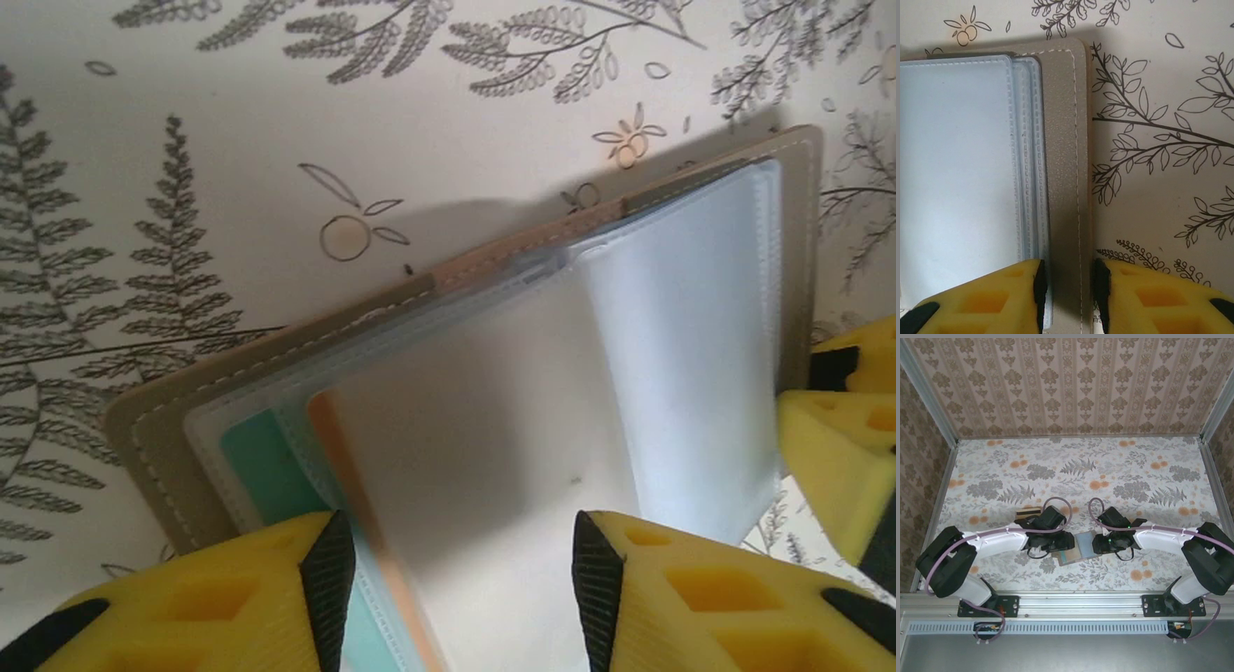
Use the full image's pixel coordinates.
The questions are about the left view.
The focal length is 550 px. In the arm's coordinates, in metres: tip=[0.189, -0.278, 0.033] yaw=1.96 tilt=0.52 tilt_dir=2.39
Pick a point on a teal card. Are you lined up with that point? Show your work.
Teal card: pixel (259, 470)
Spot straight below the gripper: (436, 507)
Gap right in the image ~ -0.030 m
Gap up in the image ~ 0.013 m
Image right, in the arm's axes = (cos(yaw), sin(yaw)) = (cos(1.96), sin(1.96)) = (-0.379, 0.925)
Image up, in the arm's axes = (-sin(yaw), cos(yaw)) = (-0.925, -0.379)
Move = gap right * image right + gap up * image up = -0.030 * (-0.379, 0.925) + 0.013 * (-0.925, -0.379) = (-0.001, -0.033) m
Goal = tip + move = (0.189, -0.278) + (-0.001, -0.033) = (0.188, -0.311) m
Length of the move = sqrt((-0.001)**2 + (-0.033)**2) = 0.033 m
Lined up (within 0.02 m)? 0.033 >= 0.02, so no
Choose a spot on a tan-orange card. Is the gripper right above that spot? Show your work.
Tan-orange card: pixel (367, 468)
Spot straight below the gripper: (436, 507)
Gap right in the image ~ -0.013 m
Gap up in the image ~ 0.012 m
Image right, in the arm's axes = (cos(yaw), sin(yaw)) = (cos(1.96), sin(1.96)) = (-0.379, 0.925)
Image up, in the arm's axes = (-sin(yaw), cos(yaw)) = (-0.925, -0.379)
Move = gap right * image right + gap up * image up = -0.013 * (-0.379, 0.925) + 0.012 * (-0.925, -0.379) = (-0.006, -0.017) m
Goal = tip + move = (0.189, -0.278) + (-0.006, -0.017) = (0.183, -0.295) m
Length of the move = sqrt((-0.006)**2 + (-0.017)**2) = 0.018 m
Lined up (within 0.02 m)? 0.018 < 0.02, so yes
